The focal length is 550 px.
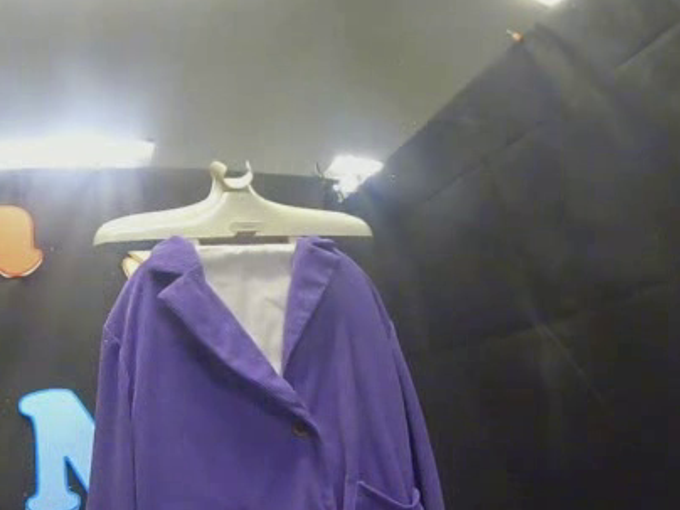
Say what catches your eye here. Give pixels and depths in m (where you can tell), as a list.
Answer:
- purple jacket [253, 478]: 0.539 m
- pale hanger [233, 217]
- white form [253, 292]: 0.683 m

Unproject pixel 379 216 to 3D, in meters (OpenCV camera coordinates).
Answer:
(0.117, -0.126, 1.571)

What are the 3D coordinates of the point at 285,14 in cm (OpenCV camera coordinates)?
(-11.2, -137.5, 253.9)

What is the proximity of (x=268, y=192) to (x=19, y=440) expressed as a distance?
1069mm

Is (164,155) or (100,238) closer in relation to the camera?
(100,238)

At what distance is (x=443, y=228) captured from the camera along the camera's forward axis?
4.432 ft

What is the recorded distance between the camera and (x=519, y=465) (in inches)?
38.83

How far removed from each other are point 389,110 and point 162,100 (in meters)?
1.446

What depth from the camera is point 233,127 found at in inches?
133.47

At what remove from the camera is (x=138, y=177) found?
1.460 m

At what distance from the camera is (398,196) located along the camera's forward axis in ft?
4.977

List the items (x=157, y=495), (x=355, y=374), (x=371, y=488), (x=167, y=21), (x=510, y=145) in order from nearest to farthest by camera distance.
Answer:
(x=157, y=495) < (x=371, y=488) < (x=355, y=374) < (x=510, y=145) < (x=167, y=21)

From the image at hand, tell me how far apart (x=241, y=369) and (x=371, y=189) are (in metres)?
1.120

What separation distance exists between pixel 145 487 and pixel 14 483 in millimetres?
588

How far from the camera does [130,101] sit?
113.51 inches

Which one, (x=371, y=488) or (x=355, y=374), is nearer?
(x=371, y=488)

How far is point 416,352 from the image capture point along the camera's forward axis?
1334mm

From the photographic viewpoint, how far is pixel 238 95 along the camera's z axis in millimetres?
3085
